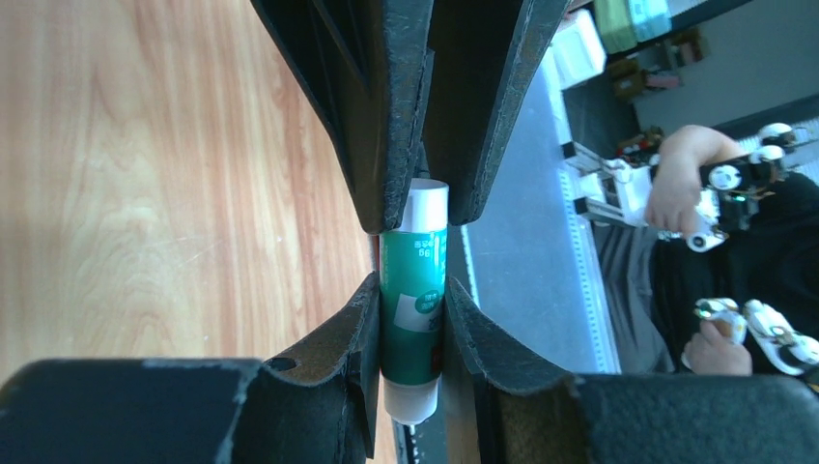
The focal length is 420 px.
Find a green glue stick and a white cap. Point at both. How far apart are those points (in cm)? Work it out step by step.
Green glue stick: pixel (413, 244), depth ≈ 11.1 cm
White cap: pixel (410, 400), depth ≈ 12.6 cm
Gap across the image ≈ 4.7 cm
Depth gap = 12.6 - 11.1 = 1.5 cm
Straight-line distance = √(gap across the image² + depth gap²) = √(4.7² + 1.5²) = 4.9 cm
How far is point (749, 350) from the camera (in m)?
0.749
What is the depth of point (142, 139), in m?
0.231
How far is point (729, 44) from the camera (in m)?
4.499
